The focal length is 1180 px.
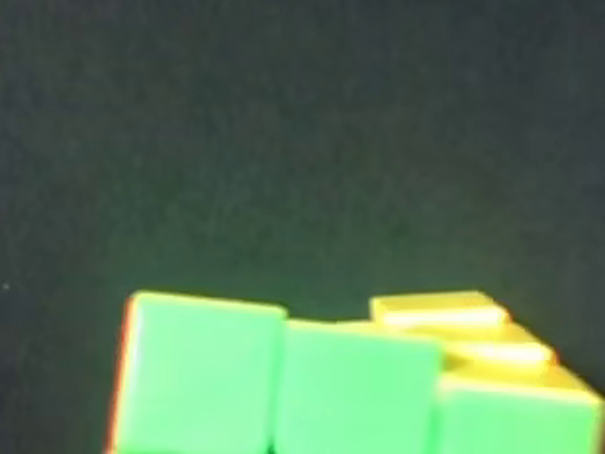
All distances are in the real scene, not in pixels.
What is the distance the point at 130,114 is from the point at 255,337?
0.213 ft

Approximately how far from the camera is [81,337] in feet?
0.612

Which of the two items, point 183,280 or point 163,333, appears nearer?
point 163,333

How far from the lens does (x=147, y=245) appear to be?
0.616ft

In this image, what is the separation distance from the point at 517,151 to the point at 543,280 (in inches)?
0.85

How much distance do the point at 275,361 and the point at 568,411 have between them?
0.034 m

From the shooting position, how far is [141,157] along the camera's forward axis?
188mm

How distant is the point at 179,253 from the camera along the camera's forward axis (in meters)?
0.188

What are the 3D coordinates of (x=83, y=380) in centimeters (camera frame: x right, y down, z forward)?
(-3.5, 2.4, 18.7)

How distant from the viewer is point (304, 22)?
0.625 feet

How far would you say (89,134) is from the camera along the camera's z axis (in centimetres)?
18.7

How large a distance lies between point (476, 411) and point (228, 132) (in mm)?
72

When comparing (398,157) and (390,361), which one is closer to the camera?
(390,361)

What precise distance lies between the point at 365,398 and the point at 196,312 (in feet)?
0.071

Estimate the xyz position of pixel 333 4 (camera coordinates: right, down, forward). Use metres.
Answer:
(0.005, -0.036, 0.191)

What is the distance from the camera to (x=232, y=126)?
0.189 m

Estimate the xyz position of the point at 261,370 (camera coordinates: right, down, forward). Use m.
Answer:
(-0.005, 0.016, 0.135)

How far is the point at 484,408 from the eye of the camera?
0.136 meters

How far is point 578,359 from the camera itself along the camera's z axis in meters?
0.194

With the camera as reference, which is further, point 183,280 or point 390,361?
point 183,280

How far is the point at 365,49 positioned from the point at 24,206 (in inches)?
2.36
